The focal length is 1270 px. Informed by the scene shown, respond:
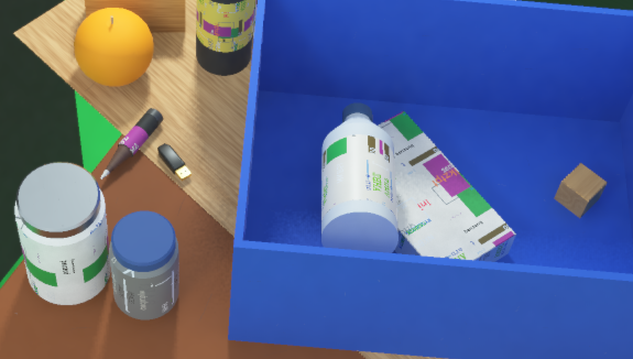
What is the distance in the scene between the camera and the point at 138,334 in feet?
3.888

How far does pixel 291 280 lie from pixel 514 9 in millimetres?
354

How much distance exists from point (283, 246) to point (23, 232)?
0.234 metres

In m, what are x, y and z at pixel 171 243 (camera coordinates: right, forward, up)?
(-0.128, 1.121, -0.057)

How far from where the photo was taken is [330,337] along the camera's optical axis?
117.4 centimetres

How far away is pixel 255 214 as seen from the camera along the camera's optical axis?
126.4 centimetres

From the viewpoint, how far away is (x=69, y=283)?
1156 mm

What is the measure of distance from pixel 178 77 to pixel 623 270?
1.636ft

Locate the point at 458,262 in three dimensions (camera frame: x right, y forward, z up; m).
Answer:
(0.117, 1.058, -0.069)

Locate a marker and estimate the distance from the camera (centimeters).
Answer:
(134, 139), 128.3 centimeters

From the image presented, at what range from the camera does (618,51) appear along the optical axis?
1.270m

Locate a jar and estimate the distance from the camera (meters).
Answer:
(63, 232), 1.088 meters

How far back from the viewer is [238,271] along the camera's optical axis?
3.547 ft

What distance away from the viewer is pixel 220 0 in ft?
4.137

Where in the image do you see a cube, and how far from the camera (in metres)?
(580, 189), 1.273 metres

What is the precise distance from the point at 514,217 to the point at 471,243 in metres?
0.087

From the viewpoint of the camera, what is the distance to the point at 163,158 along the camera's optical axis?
50.59 inches
